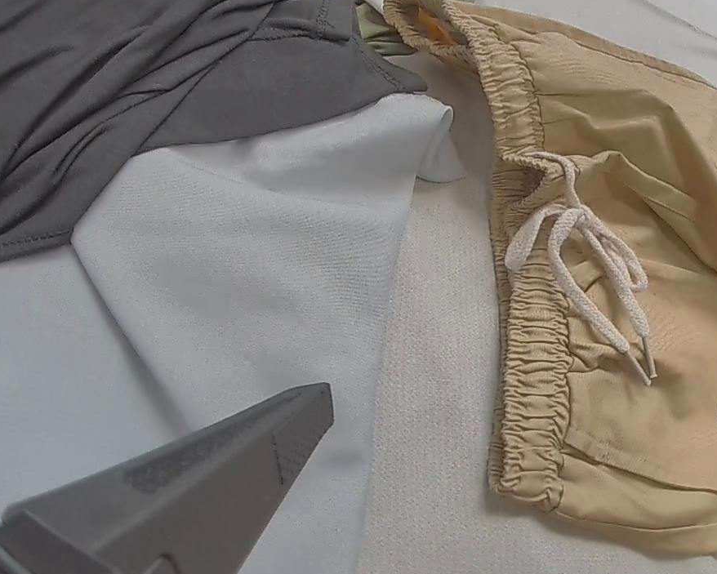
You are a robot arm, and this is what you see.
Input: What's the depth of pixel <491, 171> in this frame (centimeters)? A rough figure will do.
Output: 23 cm
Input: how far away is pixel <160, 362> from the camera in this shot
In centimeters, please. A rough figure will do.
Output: 15 cm
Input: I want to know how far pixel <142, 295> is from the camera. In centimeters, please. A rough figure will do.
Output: 15 cm
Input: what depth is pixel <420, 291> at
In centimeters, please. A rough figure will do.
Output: 20 cm
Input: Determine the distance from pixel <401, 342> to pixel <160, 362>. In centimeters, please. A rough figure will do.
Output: 9 cm
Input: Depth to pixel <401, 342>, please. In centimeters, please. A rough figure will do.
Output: 19 cm
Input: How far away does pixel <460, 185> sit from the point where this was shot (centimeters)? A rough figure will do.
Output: 22 cm
